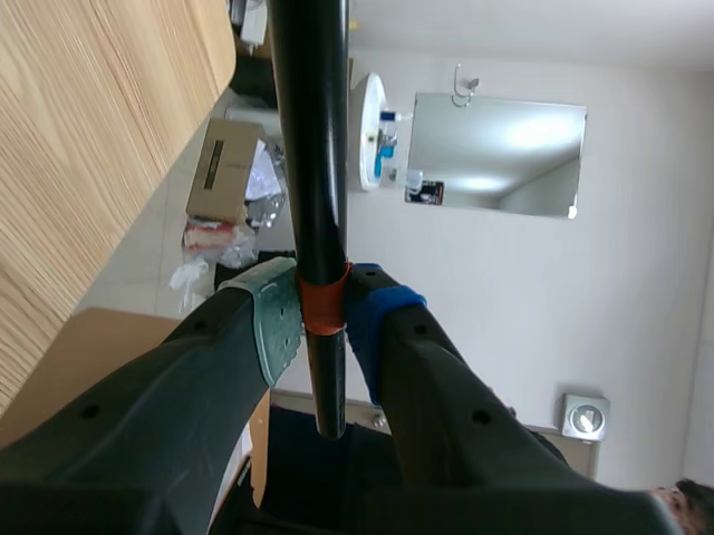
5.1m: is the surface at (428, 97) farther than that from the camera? No
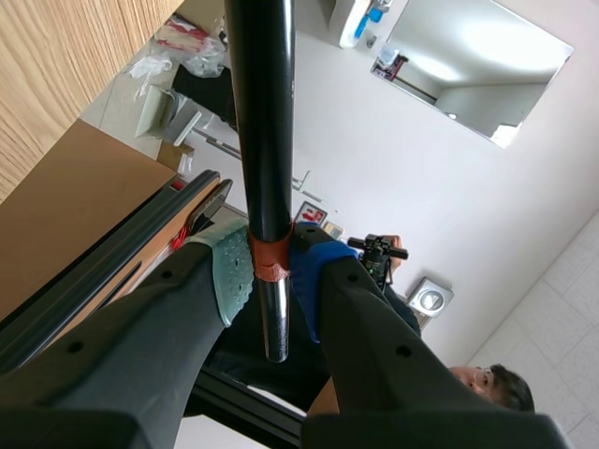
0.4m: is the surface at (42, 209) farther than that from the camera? Yes
